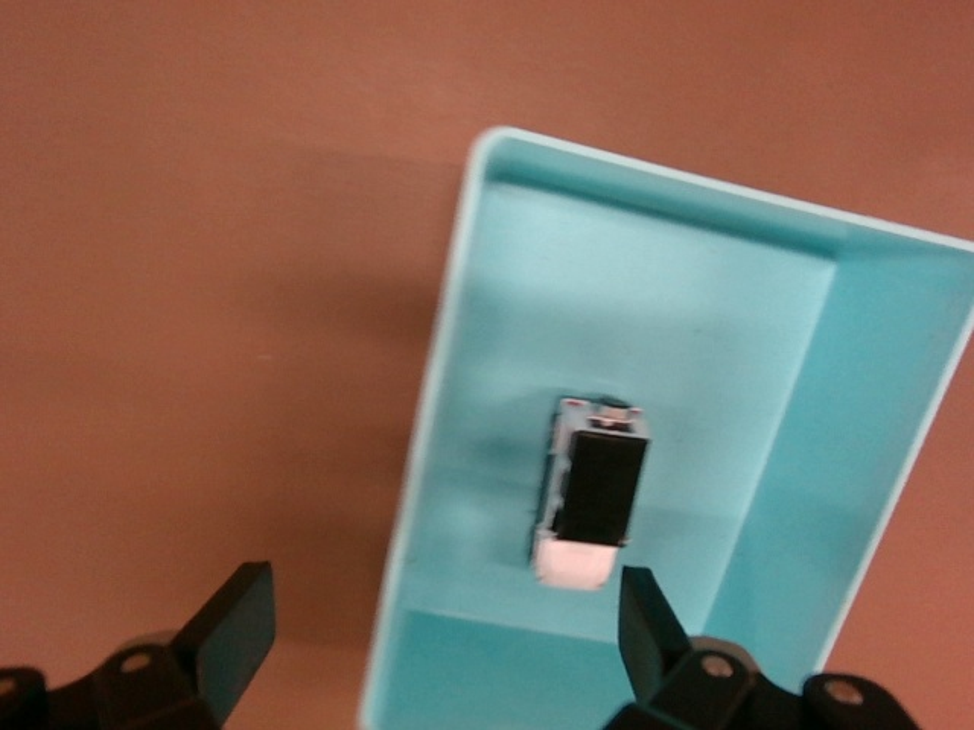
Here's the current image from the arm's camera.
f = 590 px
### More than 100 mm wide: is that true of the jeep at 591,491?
no

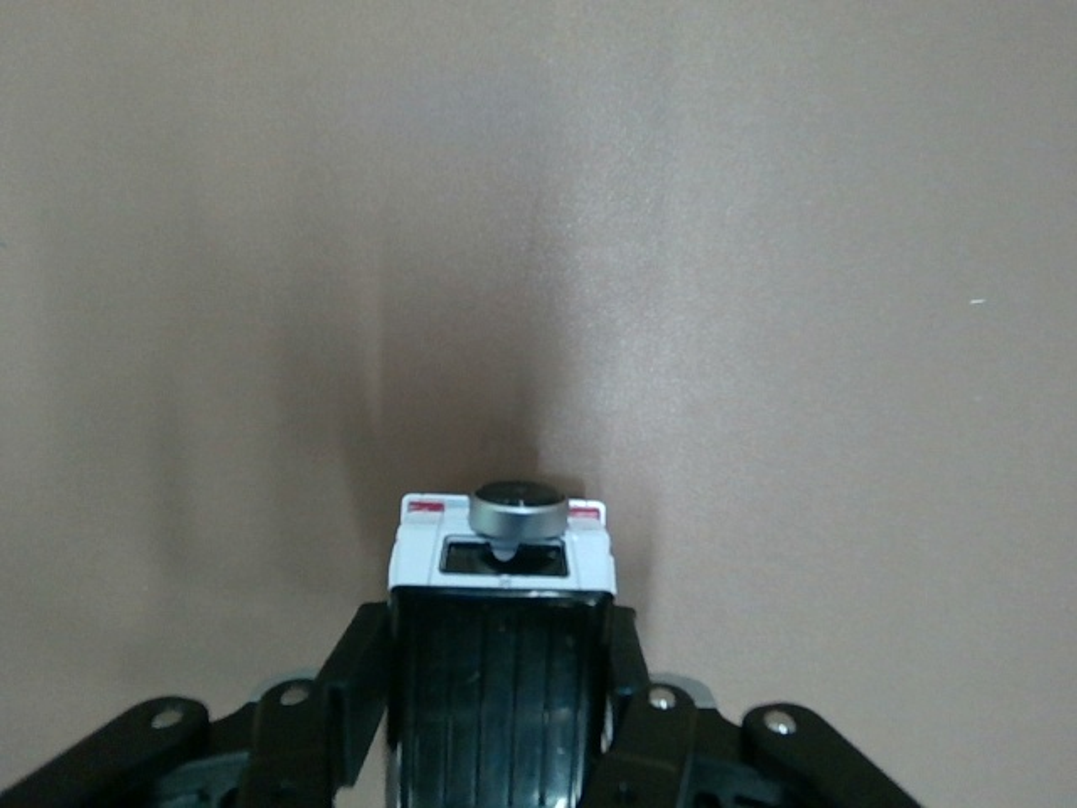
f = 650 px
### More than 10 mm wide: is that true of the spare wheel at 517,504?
yes

